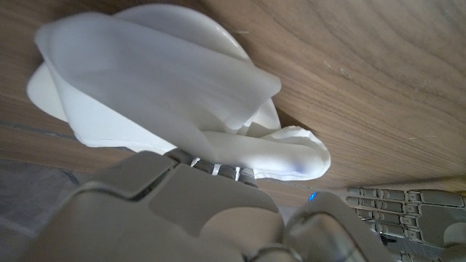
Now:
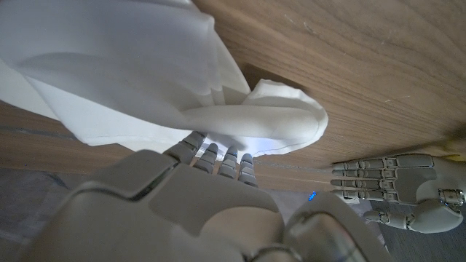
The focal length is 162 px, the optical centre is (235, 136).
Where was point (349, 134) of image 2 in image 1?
[366, 163]
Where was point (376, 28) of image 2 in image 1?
[411, 77]
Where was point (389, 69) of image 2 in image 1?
[418, 112]
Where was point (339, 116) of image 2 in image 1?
[359, 147]
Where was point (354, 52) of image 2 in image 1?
[386, 96]
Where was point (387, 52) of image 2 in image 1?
[419, 97]
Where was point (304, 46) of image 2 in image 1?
[337, 87]
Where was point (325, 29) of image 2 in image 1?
[360, 75]
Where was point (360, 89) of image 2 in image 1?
[386, 126]
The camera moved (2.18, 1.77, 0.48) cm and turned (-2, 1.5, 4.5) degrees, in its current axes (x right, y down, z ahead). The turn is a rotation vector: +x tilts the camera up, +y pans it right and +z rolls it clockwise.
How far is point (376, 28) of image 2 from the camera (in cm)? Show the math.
Match in image 1: (411, 77)
Lens distortion: small, but non-square pixels can throw off triangulation
Depth: about 11.5 cm
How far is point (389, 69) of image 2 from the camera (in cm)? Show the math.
Match in image 1: (418, 112)
Lens distortion: small, but non-square pixels can throw off triangulation
Depth: about 14.8 cm
